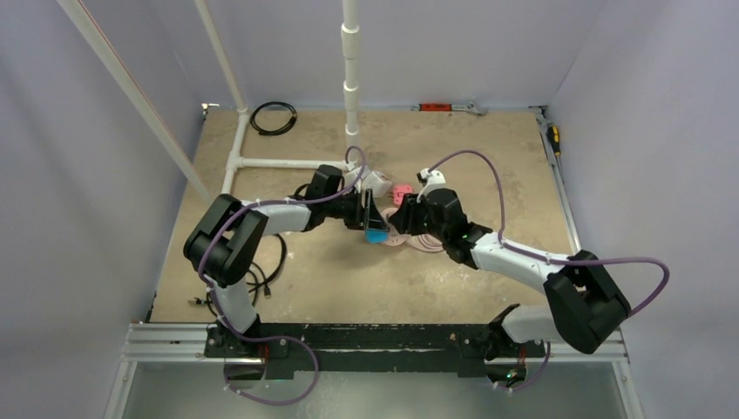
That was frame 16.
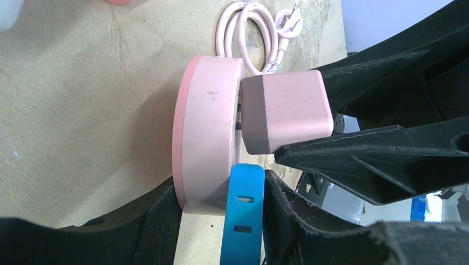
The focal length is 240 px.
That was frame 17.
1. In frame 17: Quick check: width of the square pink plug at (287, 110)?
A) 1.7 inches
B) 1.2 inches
A
